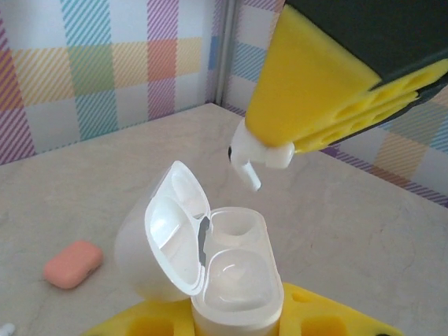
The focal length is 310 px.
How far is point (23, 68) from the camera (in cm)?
48.2
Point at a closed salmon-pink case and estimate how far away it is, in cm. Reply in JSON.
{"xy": [73, 264], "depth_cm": 34.2}
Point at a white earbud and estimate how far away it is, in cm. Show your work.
Pixel: (250, 159)
Endpoints: (230, 146), (276, 169)
Size in the image = √((276 − 230)² + (169 − 146)²) = 51 px
Actual size ≈ 1.8 cm
Distance = focal length × actual size / size in the image = 310 × 1.8 / 51 = 10.9 cm
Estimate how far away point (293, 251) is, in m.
0.44
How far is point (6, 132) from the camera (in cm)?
50.1
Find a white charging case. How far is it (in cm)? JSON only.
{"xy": [238, 271], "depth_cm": 7.6}
